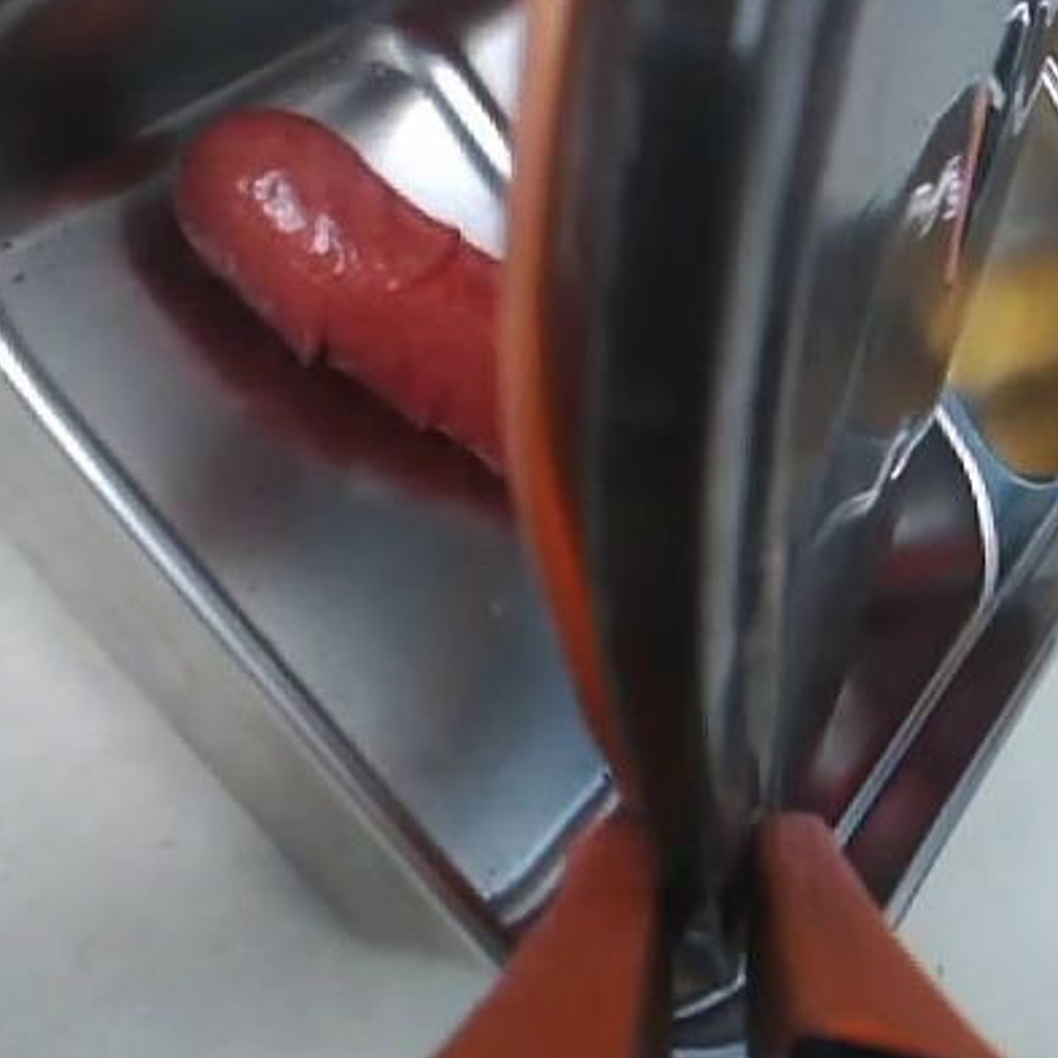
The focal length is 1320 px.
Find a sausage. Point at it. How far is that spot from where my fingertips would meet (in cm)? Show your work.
Where the fingertips would meet: pixel (708, 921), depth ≈ 12.0 cm
Sausage: pixel (367, 286), depth ≈ 18.4 cm
Forward = object depth - fingertip depth = 18.4 - 12.0 = 6.4 cm
Right of the fingertips ≈ -4.6 cm
Down from the fingertips ≈ -7.1 cm
Total distance = √(forward² + right² + down²) = √(6.4² + (-4.6)² + (-7.1)²) = 10.6 cm
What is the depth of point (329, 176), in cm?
18.2
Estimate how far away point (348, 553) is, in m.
0.198
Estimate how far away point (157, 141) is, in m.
0.190
